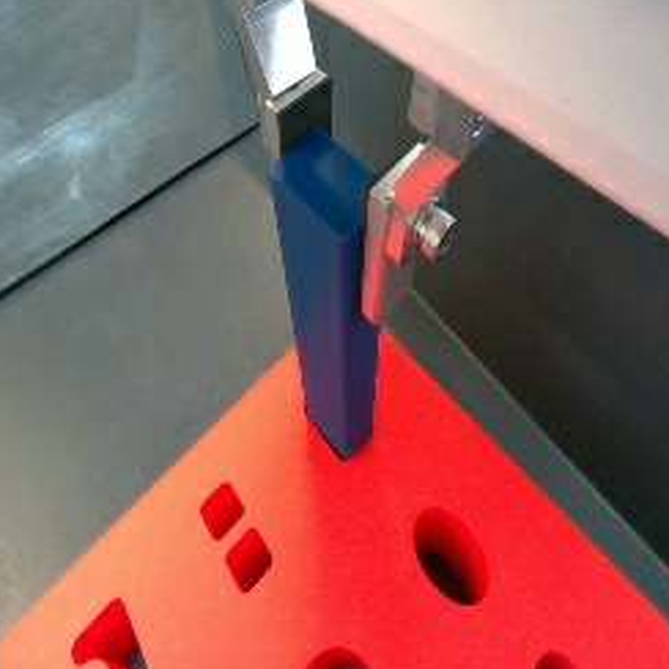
Q: How far away from the viewer does point <453, 185> sit? Give it in centimetres.
A: Roughly 28.2 cm.
Q: Need to know how much deeper point <302, 503> is than point <412, 656>. Give it in centimetres.
A: Roughly 3.8 cm.
Q: How far is point <302, 503> to point <588, 604>? Give it in centimetres.
A: Roughly 13.1 cm.
Q: is point <58, 338> nearer to camera compared to point <108, 585>
A: Nope.
